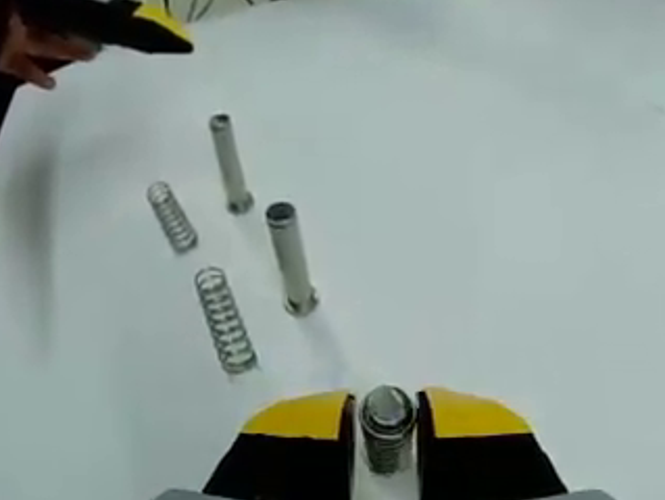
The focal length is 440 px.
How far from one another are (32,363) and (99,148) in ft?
0.635

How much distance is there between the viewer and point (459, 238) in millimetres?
227

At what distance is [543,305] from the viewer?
0.193 metres

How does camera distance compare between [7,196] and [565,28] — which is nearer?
[7,196]

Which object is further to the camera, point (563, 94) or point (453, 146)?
point (563, 94)

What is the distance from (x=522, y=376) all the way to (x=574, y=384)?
24 millimetres

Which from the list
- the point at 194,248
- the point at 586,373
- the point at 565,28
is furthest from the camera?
the point at 565,28

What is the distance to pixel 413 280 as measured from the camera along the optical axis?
211 mm

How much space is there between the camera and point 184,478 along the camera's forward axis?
5.98 inches

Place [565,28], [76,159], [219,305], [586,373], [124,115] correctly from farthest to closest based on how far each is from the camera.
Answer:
[565,28]
[124,115]
[76,159]
[219,305]
[586,373]

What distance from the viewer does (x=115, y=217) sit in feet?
0.847

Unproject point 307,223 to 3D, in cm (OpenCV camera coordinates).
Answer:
(-1.4, -1.4, 24.2)

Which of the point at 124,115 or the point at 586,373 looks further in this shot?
the point at 124,115

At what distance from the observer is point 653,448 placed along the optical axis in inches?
5.33

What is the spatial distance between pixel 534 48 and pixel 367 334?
380 millimetres

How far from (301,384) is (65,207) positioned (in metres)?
0.213

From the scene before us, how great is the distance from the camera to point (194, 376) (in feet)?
0.601

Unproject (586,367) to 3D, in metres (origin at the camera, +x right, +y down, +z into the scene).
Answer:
(0.110, 0.055, 0.168)

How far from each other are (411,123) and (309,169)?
0.285 ft

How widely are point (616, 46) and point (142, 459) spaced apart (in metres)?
0.592

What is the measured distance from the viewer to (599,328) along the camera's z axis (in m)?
0.180

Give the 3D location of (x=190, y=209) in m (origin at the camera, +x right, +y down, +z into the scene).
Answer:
(-0.086, -0.023, 0.258)

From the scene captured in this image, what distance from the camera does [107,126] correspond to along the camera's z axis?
34.1 centimetres
